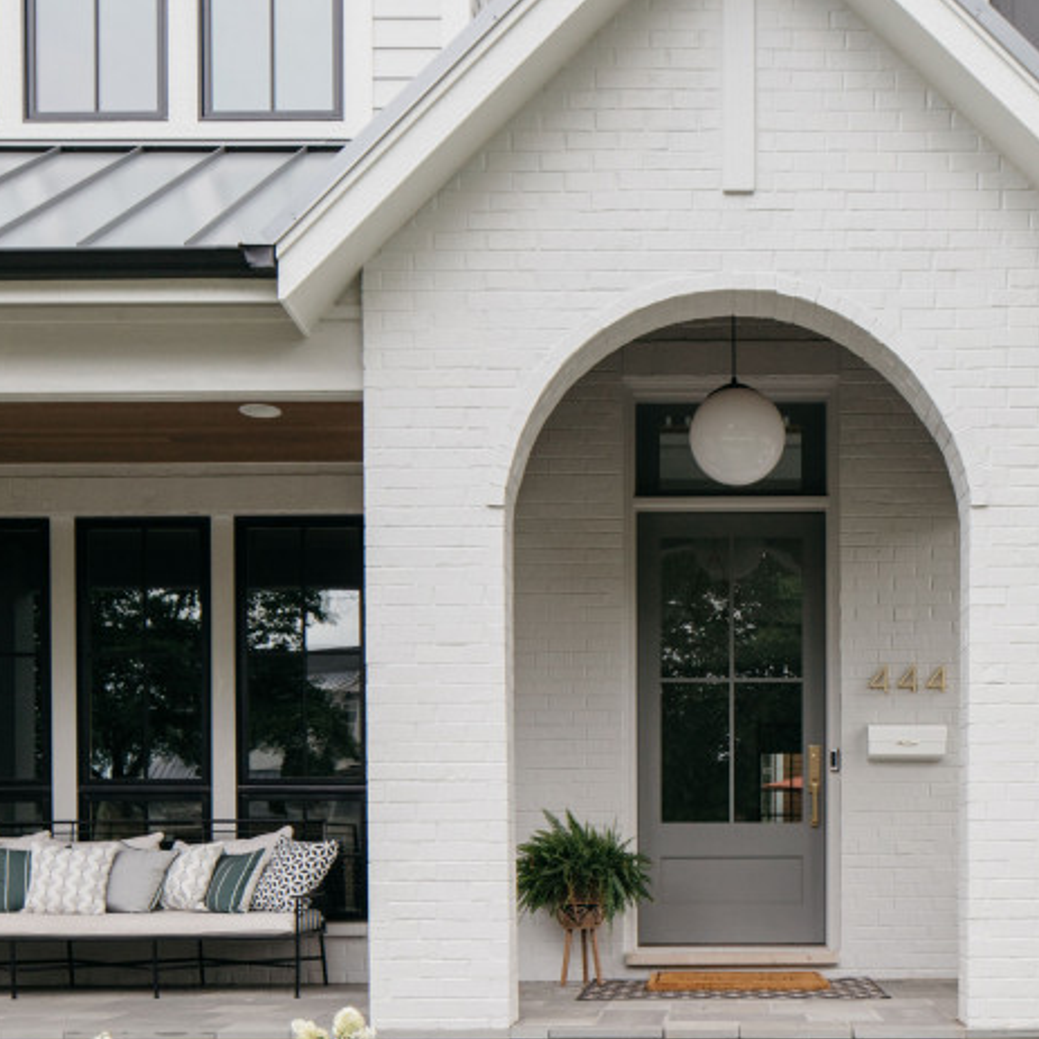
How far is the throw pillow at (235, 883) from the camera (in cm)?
752.0
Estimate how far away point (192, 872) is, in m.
7.57
